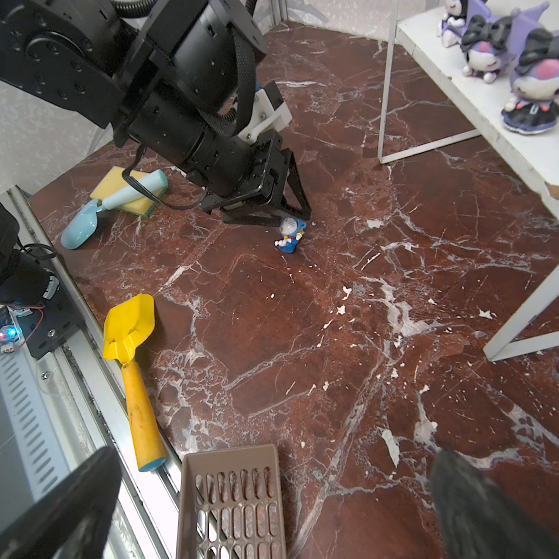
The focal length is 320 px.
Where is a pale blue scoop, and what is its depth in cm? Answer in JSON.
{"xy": [82, 228], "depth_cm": 49.4}
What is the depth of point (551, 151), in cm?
19.9
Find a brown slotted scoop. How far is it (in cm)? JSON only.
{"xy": [231, 501], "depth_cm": 27.8}
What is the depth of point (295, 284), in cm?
38.4
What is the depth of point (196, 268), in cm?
42.9
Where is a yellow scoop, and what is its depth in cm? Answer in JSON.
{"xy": [131, 317], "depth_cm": 38.2}
